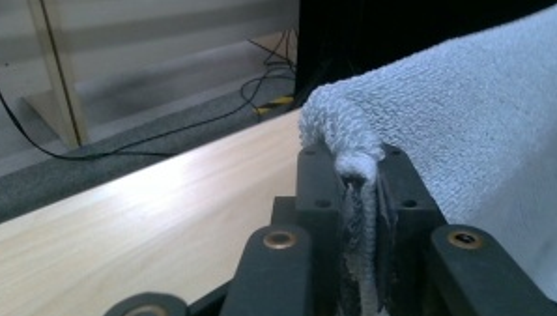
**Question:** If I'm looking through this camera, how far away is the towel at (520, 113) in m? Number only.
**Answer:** 0.169

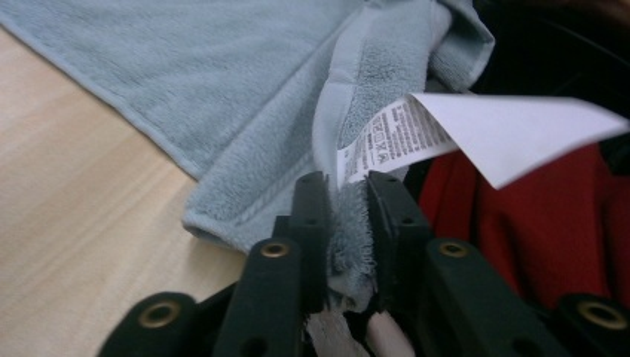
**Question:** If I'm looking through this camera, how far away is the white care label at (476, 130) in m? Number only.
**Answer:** 0.134

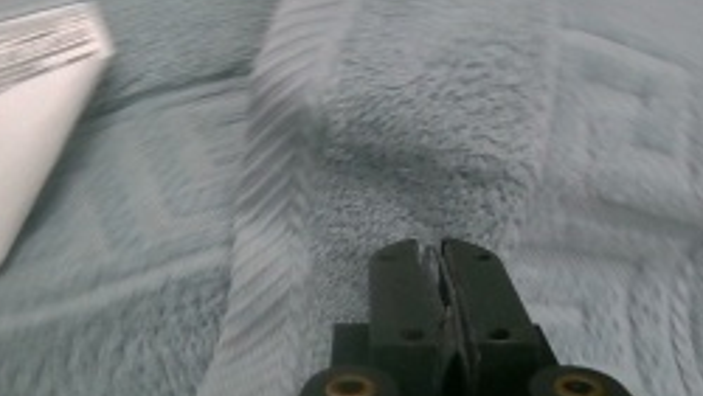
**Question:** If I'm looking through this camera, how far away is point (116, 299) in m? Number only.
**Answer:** 0.110

